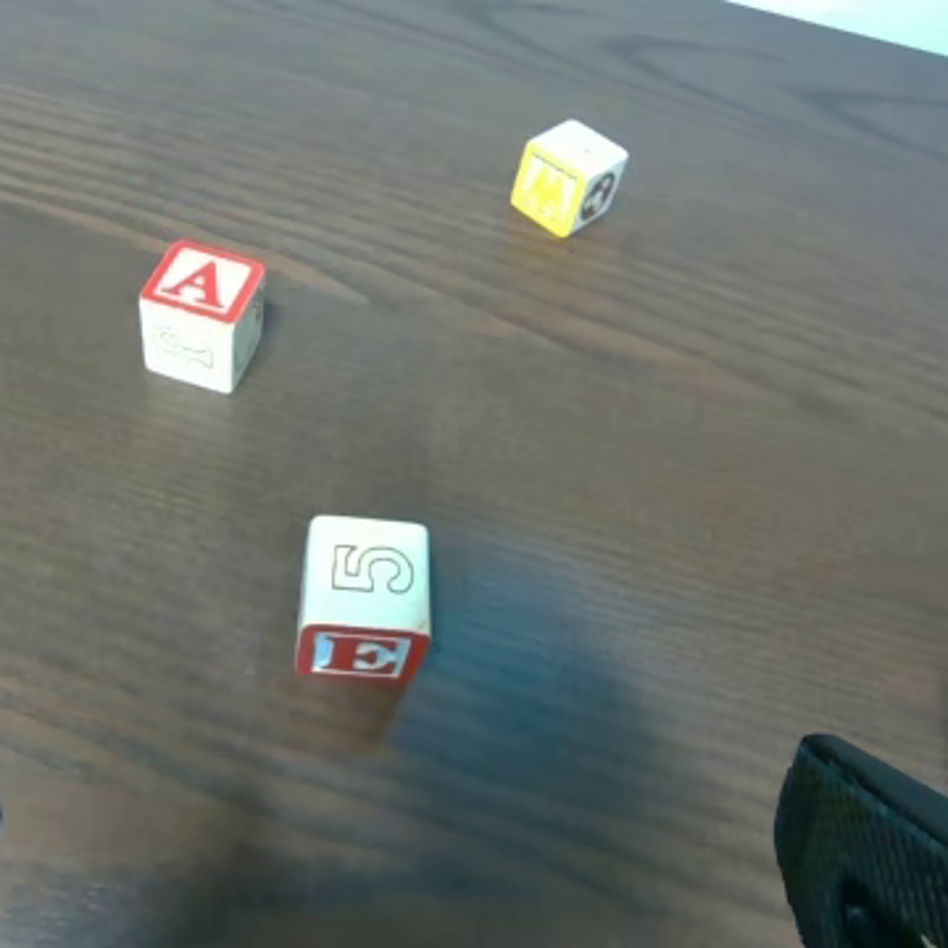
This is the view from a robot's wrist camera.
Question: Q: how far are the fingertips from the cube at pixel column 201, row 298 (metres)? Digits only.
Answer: 0.185

